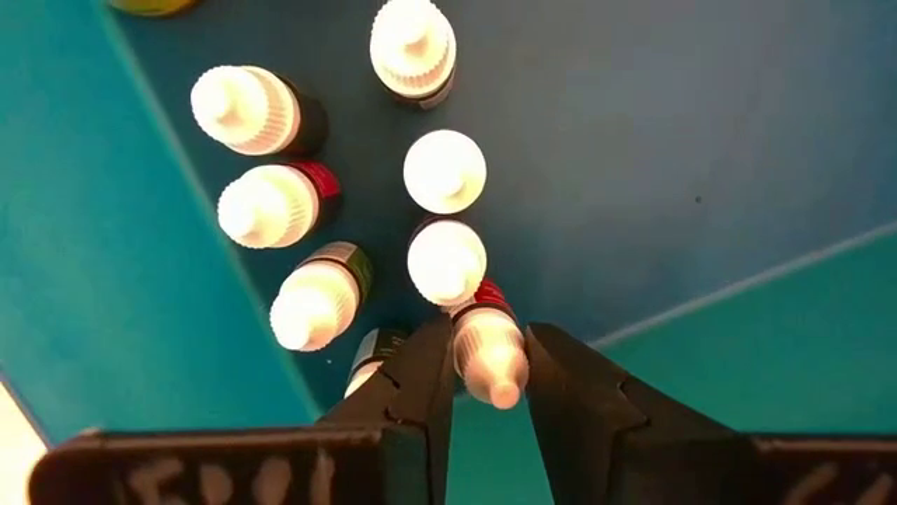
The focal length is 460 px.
Q: If you covered the half of the photo that doesn't show the white cap at pixel (244, 103), which half would stay visible, left or right?
A: Left.
Q: Starting a slow downward pan at the top of the picture, which would a viewer see before the other: the small white-capped bottle at pixel (325, 288) or the white cap at pixel (244, 103)?
A: The white cap.
Q: Quick one: tapping the white cap at pixel (244, 103) to move it farther from the tiny white-topped bottle at pixel (446, 251). left or right side, as seen in the image?
A: Right.
